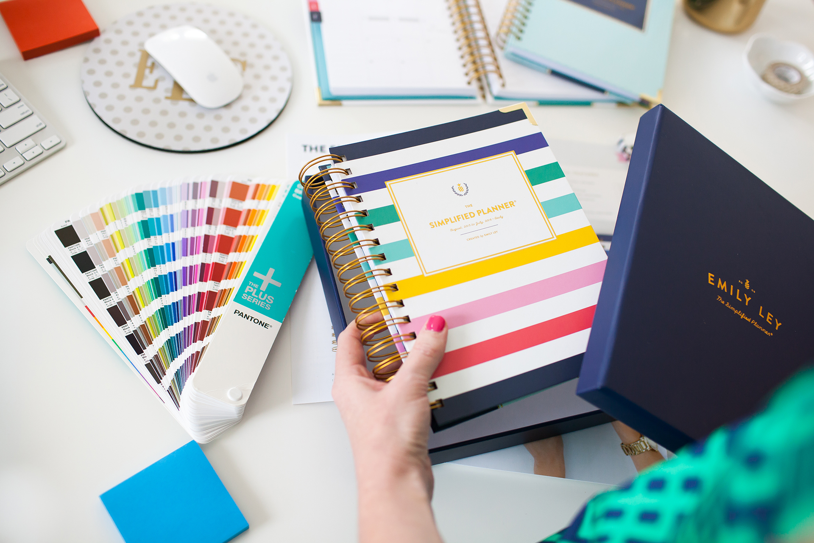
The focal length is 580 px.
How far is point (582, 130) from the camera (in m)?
0.663
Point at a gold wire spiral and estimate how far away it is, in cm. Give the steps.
Pixel: (353, 264)
Edge pixels: (316, 158), (394, 374)
Size in pixels = sqrt((394 - 316)**2 + (374 - 158)**2) = 230 px
Physical size ~ 17.6 cm
Distance = focal length * physical size / size in pixels = 580 * 17.6 / 230 = 44.4 cm
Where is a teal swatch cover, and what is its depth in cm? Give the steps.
Pixel: (278, 261)
Edge pixels: (262, 313), (301, 186)
Size in pixels = sqrt((301 - 262)**2 + (313 - 186)**2) = 133 px
Physical size ~ 11.6 cm
Distance = focal length * physical size / size in pixels = 580 * 11.6 / 133 = 50.6 cm
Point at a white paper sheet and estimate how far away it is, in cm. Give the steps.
Pixel: (310, 292)
Edge pixels: (310, 402), (313, 136)
Size in pixels = sqrt((313 - 310)**2 + (402 - 136)**2) = 266 px
Physical size ~ 23.1 cm
Distance = focal length * physical size / size in pixels = 580 * 23.1 / 266 = 50.4 cm
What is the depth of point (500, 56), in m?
0.684
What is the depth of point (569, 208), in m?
0.465
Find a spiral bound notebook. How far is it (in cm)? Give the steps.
Pixel: (461, 255)
Edge pixels: (369, 140), (567, 379)
Size in pixels = sqrt((567 - 369)**2 + (379 - 140)**2) = 310 px
Physical size ~ 23.6 cm
Distance = focal length * physical size / size in pixels = 580 * 23.6 / 310 = 44.2 cm
